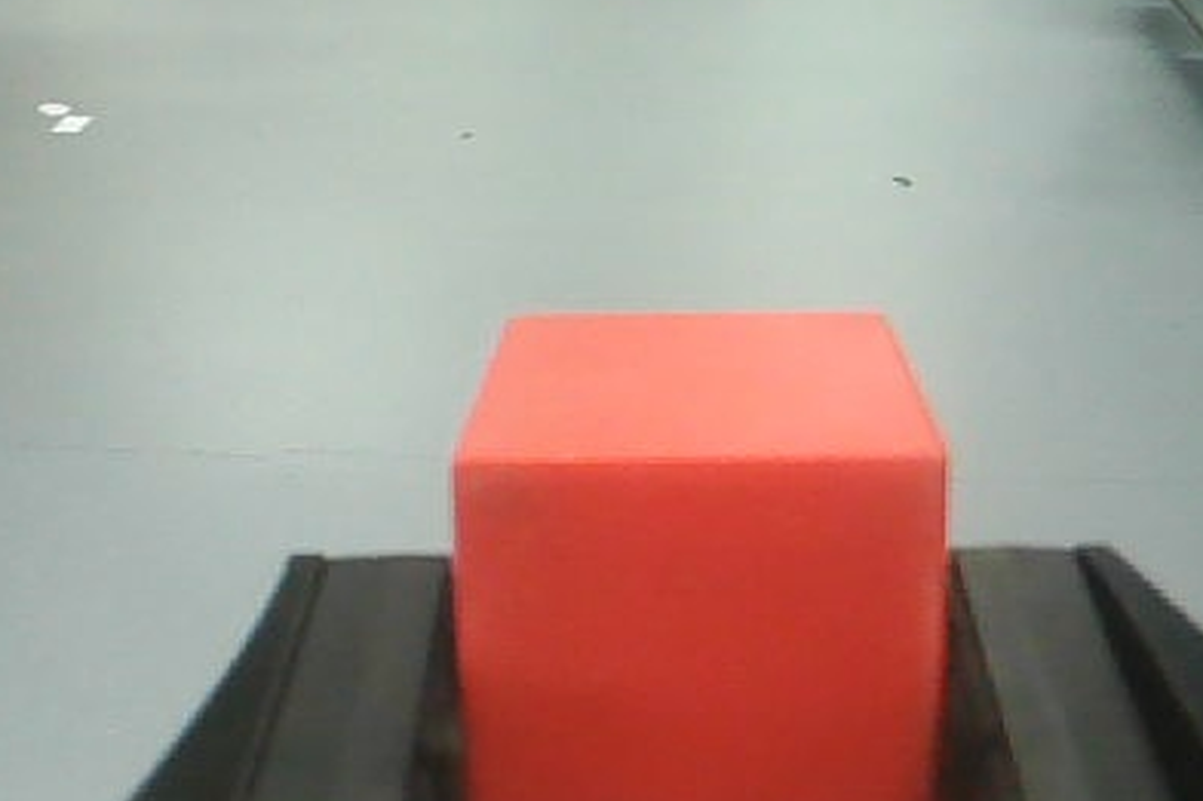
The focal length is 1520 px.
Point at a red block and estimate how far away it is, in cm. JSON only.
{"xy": [701, 563], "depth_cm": 10.7}
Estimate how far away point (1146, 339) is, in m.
1.943
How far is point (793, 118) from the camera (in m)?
2.542
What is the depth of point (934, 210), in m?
2.249
